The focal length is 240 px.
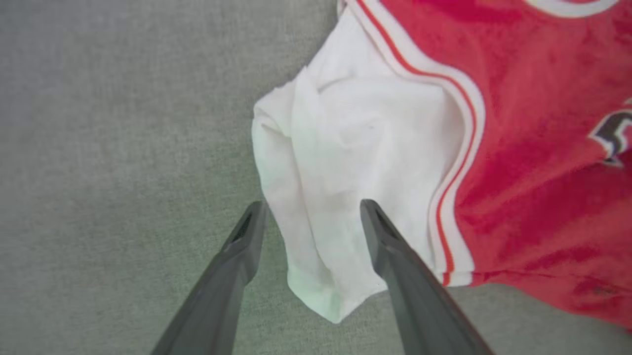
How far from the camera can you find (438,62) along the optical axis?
0.446 feet

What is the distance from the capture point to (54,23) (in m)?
0.150

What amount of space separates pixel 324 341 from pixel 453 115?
0.495 feet

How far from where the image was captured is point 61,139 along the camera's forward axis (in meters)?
0.141

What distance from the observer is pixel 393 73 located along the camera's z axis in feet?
0.473

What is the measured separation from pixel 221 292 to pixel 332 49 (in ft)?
0.436

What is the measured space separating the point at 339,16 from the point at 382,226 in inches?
4.99

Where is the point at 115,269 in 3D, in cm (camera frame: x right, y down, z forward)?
(-11.4, 5.7, 13.4)

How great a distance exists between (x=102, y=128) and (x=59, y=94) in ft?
0.129

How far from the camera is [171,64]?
0.147 meters

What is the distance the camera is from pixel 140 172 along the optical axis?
13.9cm

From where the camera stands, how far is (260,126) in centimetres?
13.5

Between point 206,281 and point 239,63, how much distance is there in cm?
12.8

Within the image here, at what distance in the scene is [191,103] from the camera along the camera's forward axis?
14.4 cm

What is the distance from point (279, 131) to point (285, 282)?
0.281ft

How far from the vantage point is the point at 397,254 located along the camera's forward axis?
73 millimetres

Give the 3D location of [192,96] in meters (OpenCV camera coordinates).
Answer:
(-0.073, -0.045, 0.145)

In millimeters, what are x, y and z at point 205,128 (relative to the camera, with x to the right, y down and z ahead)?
(-64, -25, 143)
